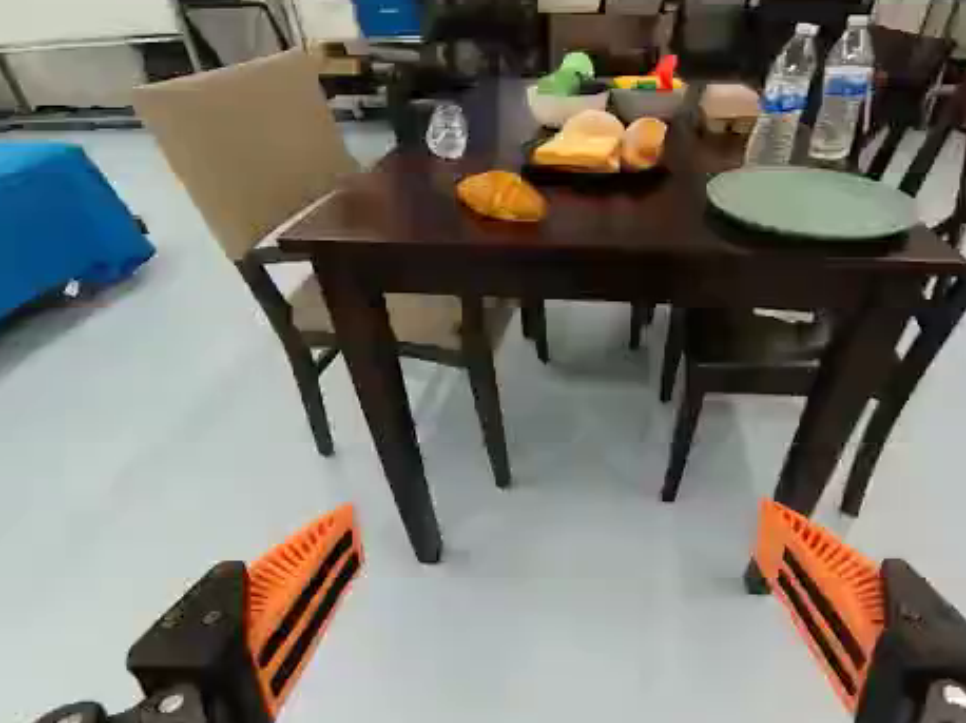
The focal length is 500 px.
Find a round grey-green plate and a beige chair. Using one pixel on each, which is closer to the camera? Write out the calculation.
Round grey-green plate: at (817, 205), depth: about 64.5 cm
Beige chair: at (247, 146), depth: about 93.0 cm
Compare the depths: 64.5 < 93.0
Closer: round grey-green plate
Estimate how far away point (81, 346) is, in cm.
175.4
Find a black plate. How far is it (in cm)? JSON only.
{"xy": [600, 171], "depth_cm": 73.8}
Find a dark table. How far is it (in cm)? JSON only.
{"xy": [602, 247], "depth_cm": 57.5}
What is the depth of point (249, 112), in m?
0.93
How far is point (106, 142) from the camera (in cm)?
393.3
